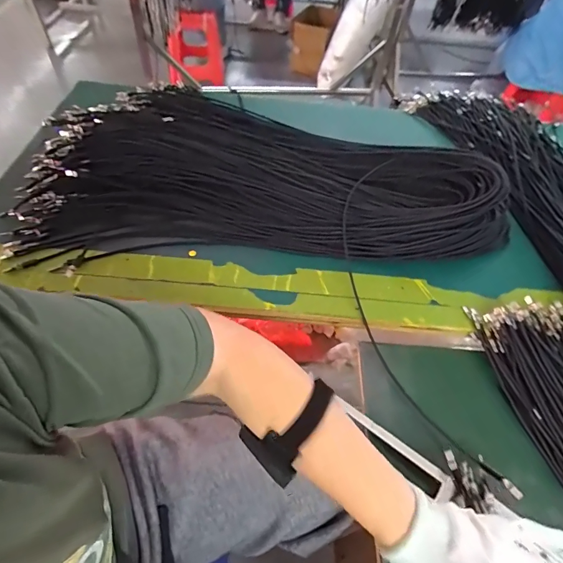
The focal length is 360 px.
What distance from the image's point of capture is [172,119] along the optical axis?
0.654 meters

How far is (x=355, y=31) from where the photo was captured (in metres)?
2.043

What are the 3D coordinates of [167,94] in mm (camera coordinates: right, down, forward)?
(-233, -380, 738)

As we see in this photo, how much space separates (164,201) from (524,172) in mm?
657

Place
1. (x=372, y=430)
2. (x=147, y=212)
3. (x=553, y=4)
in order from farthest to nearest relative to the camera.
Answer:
(x=553, y=4) → (x=147, y=212) → (x=372, y=430)

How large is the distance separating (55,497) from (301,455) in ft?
0.632

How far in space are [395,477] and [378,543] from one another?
5.6 cm

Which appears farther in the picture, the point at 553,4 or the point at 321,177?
the point at 553,4

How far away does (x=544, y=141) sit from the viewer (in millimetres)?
773

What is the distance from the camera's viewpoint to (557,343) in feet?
1.649

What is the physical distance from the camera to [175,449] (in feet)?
1.527

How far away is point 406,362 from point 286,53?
243.6cm

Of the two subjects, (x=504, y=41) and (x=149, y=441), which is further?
(x=504, y=41)

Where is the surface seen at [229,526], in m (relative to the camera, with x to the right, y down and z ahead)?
(-0.063, 0.295, 0.436)

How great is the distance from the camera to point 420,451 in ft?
1.397

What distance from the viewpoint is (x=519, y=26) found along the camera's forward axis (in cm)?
203.2

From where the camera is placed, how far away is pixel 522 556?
0.306 metres

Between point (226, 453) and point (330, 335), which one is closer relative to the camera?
point (226, 453)

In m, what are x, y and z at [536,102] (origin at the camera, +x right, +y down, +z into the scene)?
(1.422, -1.000, 2.044)

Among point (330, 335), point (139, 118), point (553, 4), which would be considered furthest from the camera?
point (553, 4)

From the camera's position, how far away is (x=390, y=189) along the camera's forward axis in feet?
2.007

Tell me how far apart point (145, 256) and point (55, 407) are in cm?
35.1

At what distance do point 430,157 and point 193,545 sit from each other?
0.659 m
